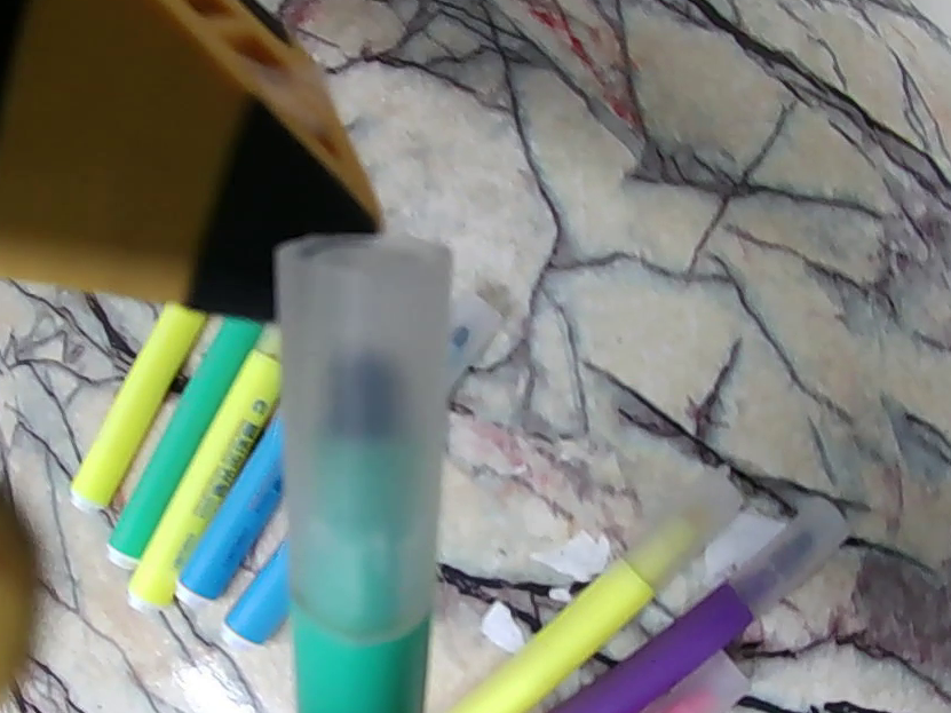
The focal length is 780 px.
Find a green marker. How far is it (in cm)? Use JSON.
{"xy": [359, 670], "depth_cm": 7.0}
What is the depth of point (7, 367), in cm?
31.4
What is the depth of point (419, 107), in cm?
27.3
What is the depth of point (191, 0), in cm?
9.3
